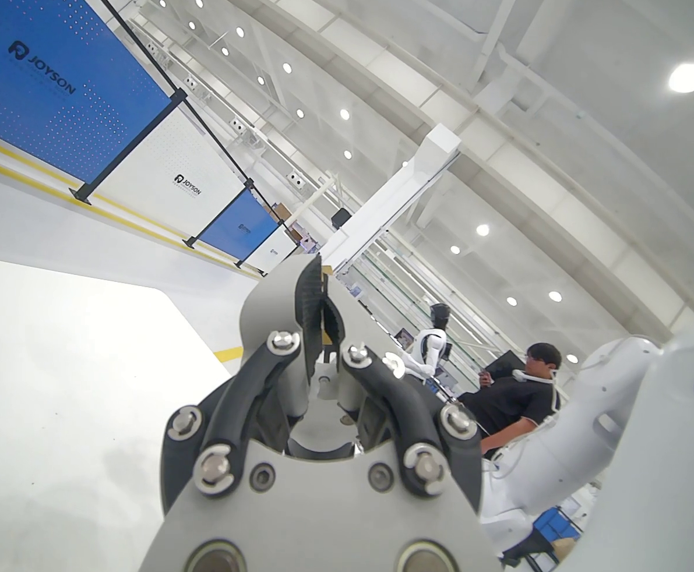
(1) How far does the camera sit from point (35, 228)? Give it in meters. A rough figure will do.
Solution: 1.3
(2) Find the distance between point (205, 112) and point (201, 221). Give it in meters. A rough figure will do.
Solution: 5.1
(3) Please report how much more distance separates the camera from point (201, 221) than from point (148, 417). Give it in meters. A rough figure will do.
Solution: 2.8
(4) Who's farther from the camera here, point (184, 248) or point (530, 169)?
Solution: point (530, 169)
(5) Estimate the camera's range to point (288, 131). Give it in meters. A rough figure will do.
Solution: 6.8
